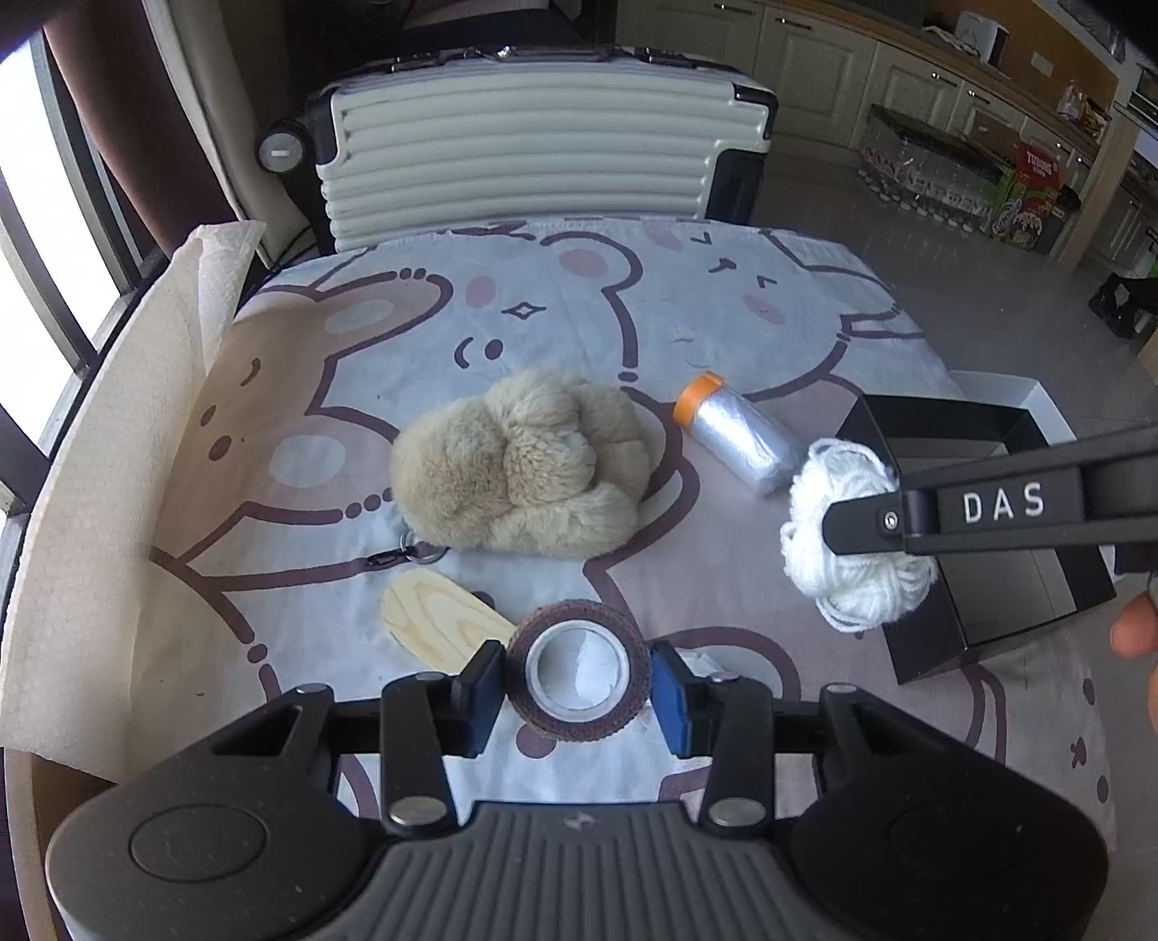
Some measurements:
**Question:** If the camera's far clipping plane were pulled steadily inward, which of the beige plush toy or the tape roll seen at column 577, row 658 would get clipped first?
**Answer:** The beige plush toy

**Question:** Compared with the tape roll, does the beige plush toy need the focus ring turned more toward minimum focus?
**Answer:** No

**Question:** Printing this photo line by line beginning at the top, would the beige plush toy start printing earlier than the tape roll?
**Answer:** Yes

